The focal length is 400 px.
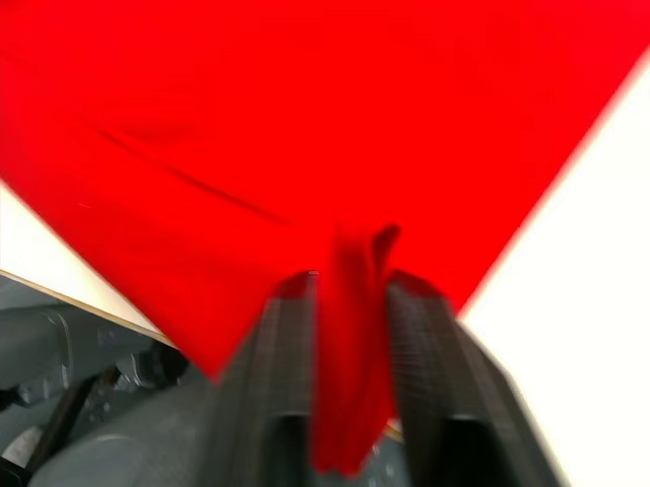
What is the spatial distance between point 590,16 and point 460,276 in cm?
10.2

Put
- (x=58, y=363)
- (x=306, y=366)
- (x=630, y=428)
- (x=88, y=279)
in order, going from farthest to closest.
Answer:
1. (x=58, y=363)
2. (x=88, y=279)
3. (x=630, y=428)
4. (x=306, y=366)

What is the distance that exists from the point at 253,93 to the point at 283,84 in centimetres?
1.2

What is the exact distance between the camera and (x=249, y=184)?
0.130 metres

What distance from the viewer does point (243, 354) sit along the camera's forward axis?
0.066 meters

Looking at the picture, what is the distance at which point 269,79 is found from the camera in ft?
0.490

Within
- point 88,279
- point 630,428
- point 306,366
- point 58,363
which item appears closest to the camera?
point 306,366

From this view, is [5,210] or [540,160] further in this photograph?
[5,210]

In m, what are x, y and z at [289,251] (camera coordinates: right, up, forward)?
(-0.010, -0.003, 0.115)

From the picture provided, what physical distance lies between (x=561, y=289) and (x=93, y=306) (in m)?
0.159

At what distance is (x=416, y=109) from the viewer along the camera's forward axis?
13.5 centimetres

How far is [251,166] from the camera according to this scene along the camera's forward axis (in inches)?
5.25

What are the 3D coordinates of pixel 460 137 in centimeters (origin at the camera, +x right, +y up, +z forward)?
(4.3, 3.3, 12.7)

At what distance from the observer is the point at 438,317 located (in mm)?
72

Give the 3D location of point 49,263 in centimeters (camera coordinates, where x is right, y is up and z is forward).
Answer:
(-11.1, -0.9, 15.7)

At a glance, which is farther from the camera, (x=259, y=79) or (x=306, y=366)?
(x=259, y=79)

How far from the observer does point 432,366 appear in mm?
64

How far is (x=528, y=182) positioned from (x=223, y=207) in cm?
9.6

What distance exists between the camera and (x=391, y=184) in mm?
121

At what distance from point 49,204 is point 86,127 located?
0.035 metres

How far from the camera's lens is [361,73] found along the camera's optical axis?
14.4 centimetres

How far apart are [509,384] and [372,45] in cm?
12.8

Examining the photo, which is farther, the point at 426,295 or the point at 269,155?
the point at 269,155
